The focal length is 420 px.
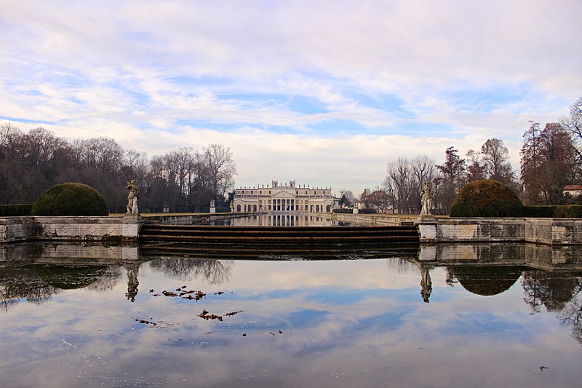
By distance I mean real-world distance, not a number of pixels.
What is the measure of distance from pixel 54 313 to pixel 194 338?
2.54 meters

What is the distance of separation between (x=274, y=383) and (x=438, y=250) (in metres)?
12.1

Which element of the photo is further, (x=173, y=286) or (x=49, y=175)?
(x=49, y=175)

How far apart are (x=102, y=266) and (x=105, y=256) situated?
2293 mm

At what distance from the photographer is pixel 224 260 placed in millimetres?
12055

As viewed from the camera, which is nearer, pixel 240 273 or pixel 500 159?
pixel 240 273

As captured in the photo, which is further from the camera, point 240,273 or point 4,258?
point 4,258

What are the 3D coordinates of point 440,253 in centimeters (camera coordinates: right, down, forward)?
(493, 197, 1395)

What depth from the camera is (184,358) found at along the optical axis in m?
4.56

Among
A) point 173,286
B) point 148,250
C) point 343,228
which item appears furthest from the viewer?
point 343,228

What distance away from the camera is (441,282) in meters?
8.70

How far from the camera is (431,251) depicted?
1466 centimetres

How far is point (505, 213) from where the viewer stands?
19344mm

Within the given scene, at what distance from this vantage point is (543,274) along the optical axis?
32.4ft

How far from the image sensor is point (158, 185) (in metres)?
57.8

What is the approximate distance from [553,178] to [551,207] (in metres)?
12.2

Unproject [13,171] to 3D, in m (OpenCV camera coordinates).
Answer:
(-25.74, -2.09, 39.19)

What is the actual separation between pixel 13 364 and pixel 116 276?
490 centimetres

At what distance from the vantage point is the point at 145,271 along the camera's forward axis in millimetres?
9914

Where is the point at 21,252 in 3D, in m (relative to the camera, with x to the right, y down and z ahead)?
(-8.92, 1.93, 13.98)

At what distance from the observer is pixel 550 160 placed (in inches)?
1501

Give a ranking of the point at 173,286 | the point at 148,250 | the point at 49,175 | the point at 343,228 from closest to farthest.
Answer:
the point at 173,286 < the point at 148,250 < the point at 343,228 < the point at 49,175

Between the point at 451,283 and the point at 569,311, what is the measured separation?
2.33 m
